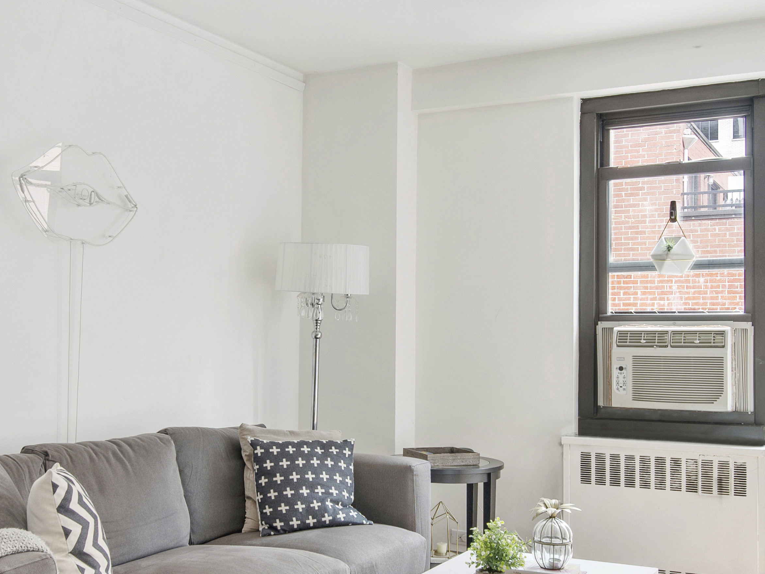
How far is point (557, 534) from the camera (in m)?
2.64
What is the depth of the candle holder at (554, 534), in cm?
270.1
